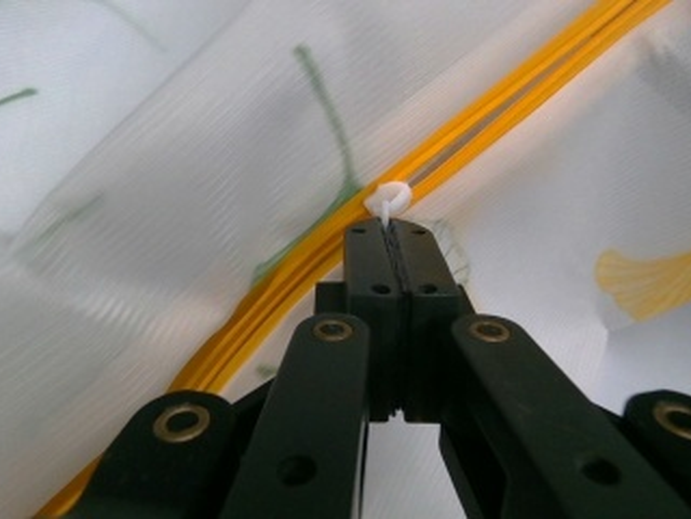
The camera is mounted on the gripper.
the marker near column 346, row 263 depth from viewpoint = Can't see any marker
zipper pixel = column 502, row 102
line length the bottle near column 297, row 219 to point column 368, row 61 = Not found
